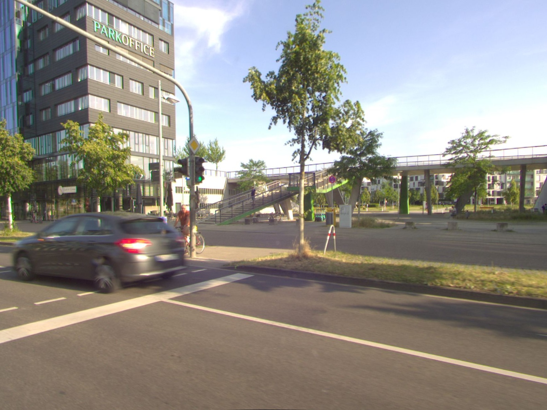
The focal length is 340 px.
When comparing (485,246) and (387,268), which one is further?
(485,246)

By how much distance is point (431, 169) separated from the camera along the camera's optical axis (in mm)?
42288

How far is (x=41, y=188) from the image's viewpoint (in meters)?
43.6

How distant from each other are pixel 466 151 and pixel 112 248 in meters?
37.2

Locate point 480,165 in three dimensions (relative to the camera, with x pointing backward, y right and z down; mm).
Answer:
(-34282, 20816, -3793)

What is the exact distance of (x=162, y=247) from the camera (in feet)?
19.7

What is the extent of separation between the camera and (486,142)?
109 feet

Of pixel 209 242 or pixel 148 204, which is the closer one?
pixel 209 242

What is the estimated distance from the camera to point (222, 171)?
57892mm

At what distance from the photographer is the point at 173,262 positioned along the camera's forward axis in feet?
19.9

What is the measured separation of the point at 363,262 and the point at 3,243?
1595cm

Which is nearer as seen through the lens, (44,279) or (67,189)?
(44,279)

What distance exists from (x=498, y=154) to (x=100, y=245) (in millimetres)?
43473

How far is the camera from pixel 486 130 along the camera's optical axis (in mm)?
32546

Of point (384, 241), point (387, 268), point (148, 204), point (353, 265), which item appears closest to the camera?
point (387, 268)

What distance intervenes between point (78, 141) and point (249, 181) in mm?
32606

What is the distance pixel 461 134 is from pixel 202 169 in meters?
32.6

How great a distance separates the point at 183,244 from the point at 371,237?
12.9m

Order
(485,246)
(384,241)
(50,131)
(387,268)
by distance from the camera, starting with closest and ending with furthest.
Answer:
(387,268), (485,246), (384,241), (50,131)

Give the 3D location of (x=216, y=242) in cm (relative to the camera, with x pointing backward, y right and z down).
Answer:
(-1655, -284, 180)

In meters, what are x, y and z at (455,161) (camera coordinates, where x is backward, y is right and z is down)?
(-36.30, 19.42, -4.48)

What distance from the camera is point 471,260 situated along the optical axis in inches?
430

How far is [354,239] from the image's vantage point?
54.9 feet
